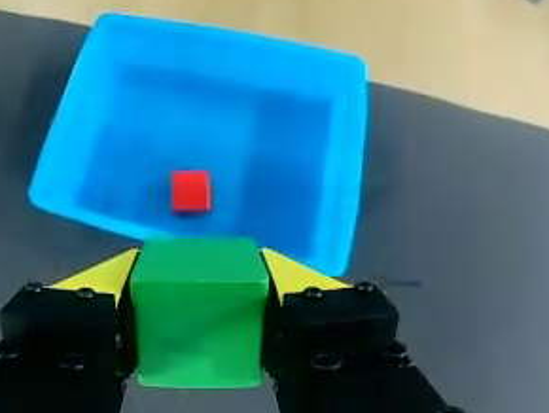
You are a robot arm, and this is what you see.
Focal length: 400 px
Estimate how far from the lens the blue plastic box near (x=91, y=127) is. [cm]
Somewhere near 31.0 cm.
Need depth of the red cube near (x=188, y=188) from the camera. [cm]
Its depth is about 30.1 cm.
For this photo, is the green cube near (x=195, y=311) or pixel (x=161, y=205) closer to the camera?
That's the green cube near (x=195, y=311).
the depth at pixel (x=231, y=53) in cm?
Around 30.3 cm.
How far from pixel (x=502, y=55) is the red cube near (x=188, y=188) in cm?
That's roughly 144.6 cm.
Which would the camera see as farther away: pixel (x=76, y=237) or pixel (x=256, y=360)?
Farther: pixel (x=76, y=237)
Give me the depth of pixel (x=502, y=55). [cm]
127.0 cm.
